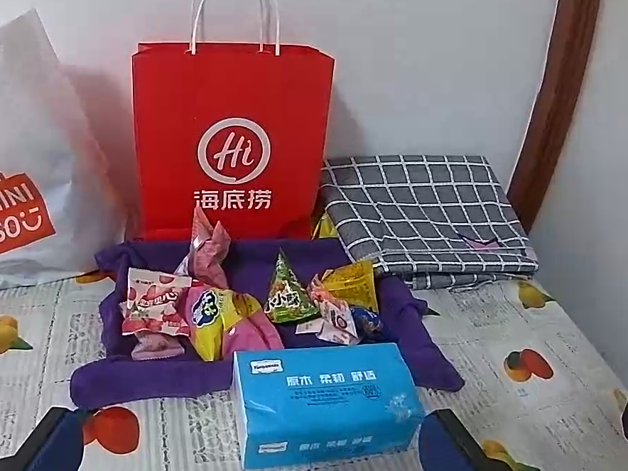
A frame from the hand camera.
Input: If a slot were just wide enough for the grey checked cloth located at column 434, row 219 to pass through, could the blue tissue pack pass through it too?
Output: Yes
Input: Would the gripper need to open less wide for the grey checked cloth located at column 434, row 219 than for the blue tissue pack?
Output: No
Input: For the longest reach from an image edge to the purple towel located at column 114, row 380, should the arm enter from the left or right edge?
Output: Right
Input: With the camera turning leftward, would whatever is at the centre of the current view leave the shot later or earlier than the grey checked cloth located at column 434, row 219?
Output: Later
